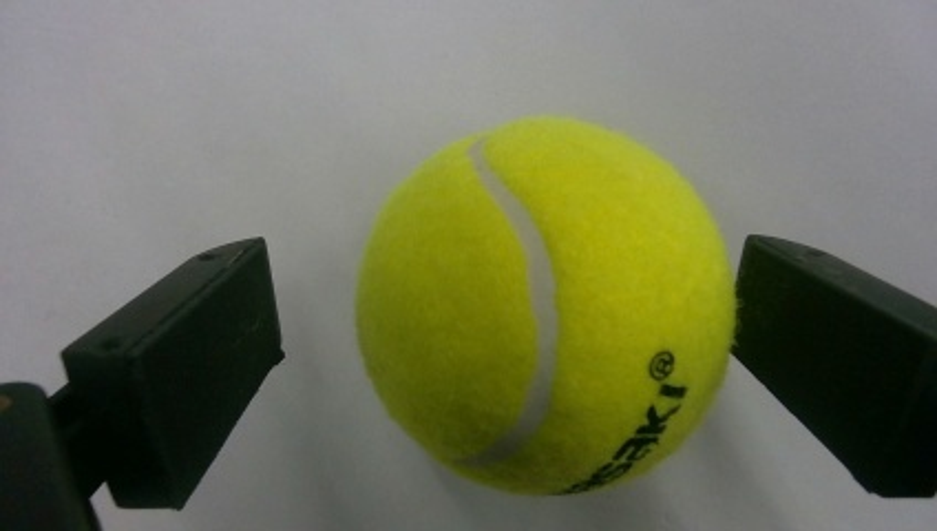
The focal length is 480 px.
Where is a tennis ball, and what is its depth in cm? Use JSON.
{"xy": [549, 299], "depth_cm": 6.0}
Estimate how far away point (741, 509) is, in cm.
11.8
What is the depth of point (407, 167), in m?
0.128
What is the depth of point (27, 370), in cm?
13.0
